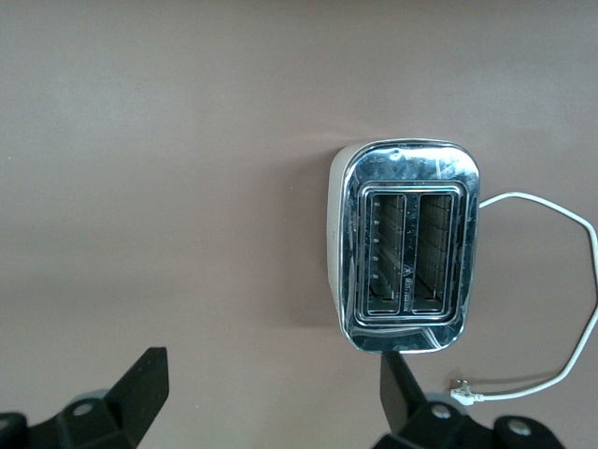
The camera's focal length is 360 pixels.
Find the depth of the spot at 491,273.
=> 60.0 cm
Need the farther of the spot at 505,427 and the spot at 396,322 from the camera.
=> the spot at 396,322
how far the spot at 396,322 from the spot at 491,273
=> 27.4 cm
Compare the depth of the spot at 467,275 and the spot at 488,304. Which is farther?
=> the spot at 488,304
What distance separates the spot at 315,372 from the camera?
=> 63.3 cm
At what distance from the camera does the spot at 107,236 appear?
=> 57.5 cm
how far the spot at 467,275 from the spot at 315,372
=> 34.2 cm
